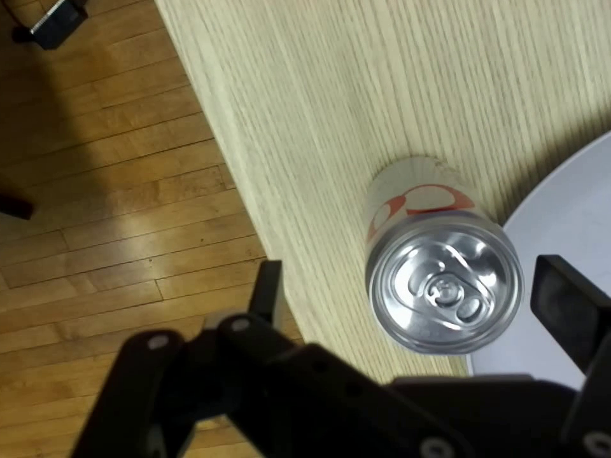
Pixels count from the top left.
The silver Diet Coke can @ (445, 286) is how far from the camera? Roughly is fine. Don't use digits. sixteen centimetres
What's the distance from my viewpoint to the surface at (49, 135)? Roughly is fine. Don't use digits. one hundred ten centimetres
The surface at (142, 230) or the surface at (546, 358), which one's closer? the surface at (546, 358)
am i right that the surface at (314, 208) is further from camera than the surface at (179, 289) no
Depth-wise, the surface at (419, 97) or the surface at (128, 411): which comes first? the surface at (128, 411)
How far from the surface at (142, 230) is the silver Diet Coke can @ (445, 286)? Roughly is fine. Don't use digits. one hundred ten centimetres
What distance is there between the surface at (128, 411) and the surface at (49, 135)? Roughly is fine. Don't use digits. one hundred nineteen centimetres
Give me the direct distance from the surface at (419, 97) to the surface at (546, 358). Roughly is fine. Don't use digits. seventeen centimetres
